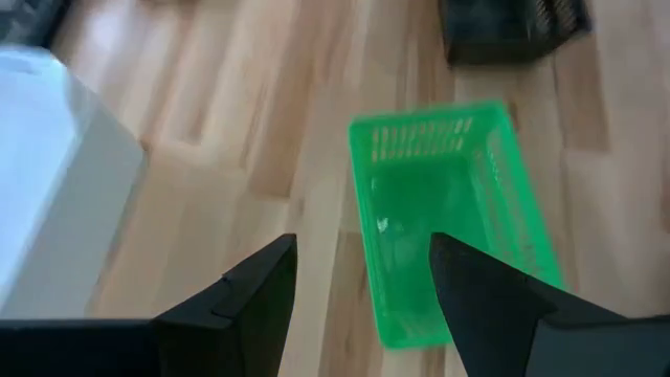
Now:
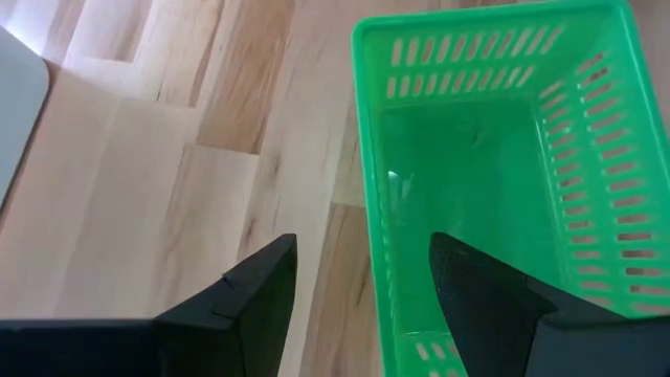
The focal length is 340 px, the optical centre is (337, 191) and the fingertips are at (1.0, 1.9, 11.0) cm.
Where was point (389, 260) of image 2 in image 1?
[378, 266]
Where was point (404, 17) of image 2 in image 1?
[377, 117]
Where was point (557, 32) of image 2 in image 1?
[469, 121]
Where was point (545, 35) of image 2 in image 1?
[463, 123]
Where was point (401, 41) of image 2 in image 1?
[377, 130]
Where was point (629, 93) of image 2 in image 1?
[511, 156]
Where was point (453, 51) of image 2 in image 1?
[410, 134]
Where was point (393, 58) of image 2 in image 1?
[373, 139]
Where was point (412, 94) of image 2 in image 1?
[389, 158]
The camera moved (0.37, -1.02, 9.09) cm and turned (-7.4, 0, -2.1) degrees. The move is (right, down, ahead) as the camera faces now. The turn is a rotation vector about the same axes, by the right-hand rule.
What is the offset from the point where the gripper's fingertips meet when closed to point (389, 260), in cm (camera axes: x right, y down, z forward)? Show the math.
In image 1: (378, 266)
Lens distortion: small
Corrected for the turn = (378, 266) rotated by (7.4, 0, 2.1) degrees = (375, 222)
Disparity in y = 222 − 260 = -38 px
Pixels from centre = 222 − 191 = 31 px
Depth = (focal length × move down − pixels from centre × move ahead) / disparity = (340 × (-1.02) − 31 × 9.09) / (-38) = (-346.8 − 281.79) / (-38) = -628.59 / (-38) = 16.5 cm
Right of the camera = (x − centre x) × depth / focal length = (389 − 337) × 16.5 / 340 = 2.5 cm
Down from the camera = (y − centre y) × depth / focal length = (260 − 191) × 16.5 / 340 = 3.3 cm
From the fingertips = (right, down, depth) − fingertips = (2.5, 3.3, 16.5) − (1.0, 1.9, 11.0) = (1.5, 1.4, 5.5) cm
Would closing now pinch that exact spot? no
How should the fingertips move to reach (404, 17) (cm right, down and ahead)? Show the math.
In image 1: (377, 117)
Lens distortion: small
Corrected for the turn = (377, 117) rotated by (7.4, 0, 2.1) degrees = (382, 71)
Disparity in y = 71 − 17 = 54 px
Pixels from centre = 71 − 191 = -120 px
Depth = (focal length × move down − pixels from centre × move ahead) / disparity = (340 × (-1.02) − (-120) × 9.09) / 54 = (-346.8 − (-1090.8)) / 54 = 744 / 54 = 13.8 cm
Right of the camera = (x − centre x) × depth / focal length = (404 − 337) × 13.8 / 340 = 2.7 cm
Down from the camera = (y − centre y) × depth / focal length = (17 − 191) × 13.8 / 340 = -7.1 cm
From the fingertips = (right, down, depth) − fingertips = (2.7, -7.1, 13.8) − (1.0, 1.9, 11.0) = (1.7, -9.0, 2.8) cm
Would closing now pinch that exact spot? no
